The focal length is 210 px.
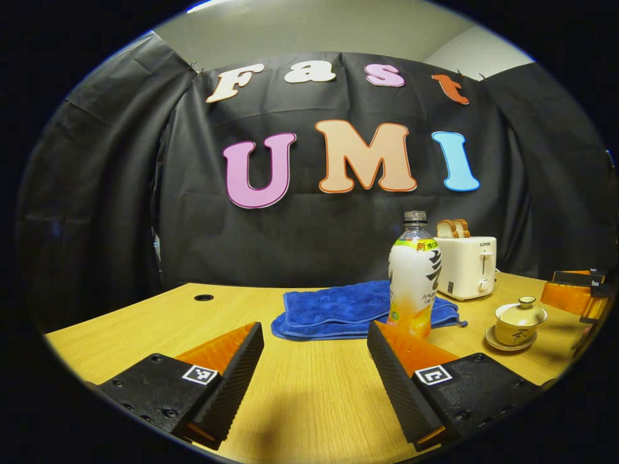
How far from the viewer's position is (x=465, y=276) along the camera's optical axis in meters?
0.377

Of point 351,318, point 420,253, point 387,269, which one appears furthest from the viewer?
point 387,269

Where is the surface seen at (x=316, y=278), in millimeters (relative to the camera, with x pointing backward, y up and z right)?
(-699, -184, 23)

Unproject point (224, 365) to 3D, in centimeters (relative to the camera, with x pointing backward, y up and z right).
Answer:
(-7.3, -7.2, -4.2)

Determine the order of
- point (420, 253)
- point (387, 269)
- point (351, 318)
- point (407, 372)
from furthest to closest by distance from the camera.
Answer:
1. point (387, 269)
2. point (351, 318)
3. point (420, 253)
4. point (407, 372)

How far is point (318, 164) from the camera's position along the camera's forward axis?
0.692 metres

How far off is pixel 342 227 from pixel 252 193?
35.0 centimetres

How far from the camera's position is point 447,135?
67.7 centimetres

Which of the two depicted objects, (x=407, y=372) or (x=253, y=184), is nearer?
(x=407, y=372)

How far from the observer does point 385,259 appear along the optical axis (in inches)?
27.15

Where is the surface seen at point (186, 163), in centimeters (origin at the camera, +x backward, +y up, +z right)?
(-71.1, 32.5, -51.4)

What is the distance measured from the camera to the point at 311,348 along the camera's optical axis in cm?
25.0

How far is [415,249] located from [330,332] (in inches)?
7.65

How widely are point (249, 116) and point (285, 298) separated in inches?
32.40

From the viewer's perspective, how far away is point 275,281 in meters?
0.706

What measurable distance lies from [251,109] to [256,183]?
41.9cm

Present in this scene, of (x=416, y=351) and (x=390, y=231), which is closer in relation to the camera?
(x=416, y=351)

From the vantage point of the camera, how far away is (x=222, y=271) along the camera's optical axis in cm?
70.5

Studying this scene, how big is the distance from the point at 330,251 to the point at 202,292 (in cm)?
43.6

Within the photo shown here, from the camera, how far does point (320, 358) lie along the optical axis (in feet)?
0.731

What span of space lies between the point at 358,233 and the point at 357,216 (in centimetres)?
6.8

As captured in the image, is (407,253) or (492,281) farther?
(492,281)

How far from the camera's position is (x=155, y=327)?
0.852ft
